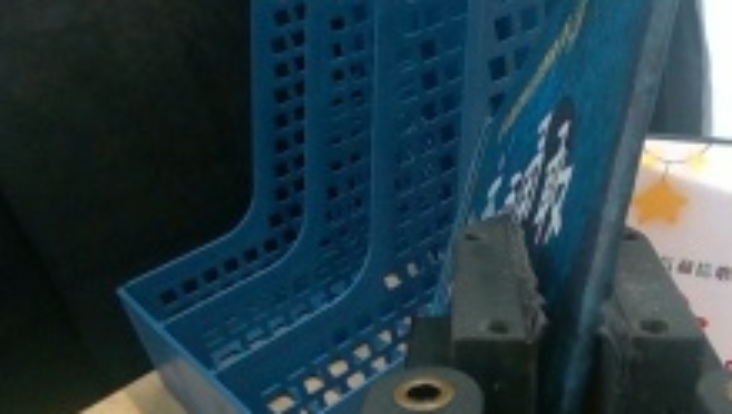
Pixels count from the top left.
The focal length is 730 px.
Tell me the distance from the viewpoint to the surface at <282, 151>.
around 59.6 cm

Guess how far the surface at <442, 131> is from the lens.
around 46.7 cm

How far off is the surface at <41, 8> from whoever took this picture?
around 117.1 cm

